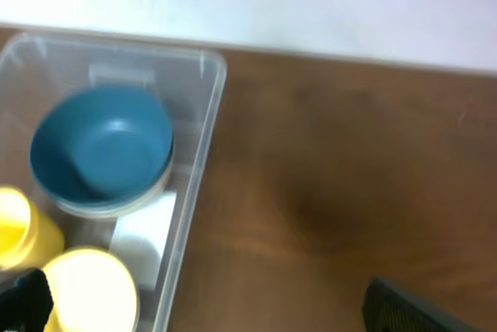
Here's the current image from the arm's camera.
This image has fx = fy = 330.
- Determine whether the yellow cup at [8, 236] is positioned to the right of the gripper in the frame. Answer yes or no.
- no
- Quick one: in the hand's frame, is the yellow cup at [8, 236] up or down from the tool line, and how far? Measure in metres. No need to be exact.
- 0.14 metres down
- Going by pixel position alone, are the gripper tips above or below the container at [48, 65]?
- below
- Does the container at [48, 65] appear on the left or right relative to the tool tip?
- left
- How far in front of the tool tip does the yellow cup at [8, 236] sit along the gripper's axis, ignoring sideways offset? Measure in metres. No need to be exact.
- 0.23 metres
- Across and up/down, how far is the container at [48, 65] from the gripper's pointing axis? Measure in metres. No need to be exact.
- 0.20 metres left, then 0.03 metres up
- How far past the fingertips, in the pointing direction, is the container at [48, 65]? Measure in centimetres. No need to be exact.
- 37 centimetres
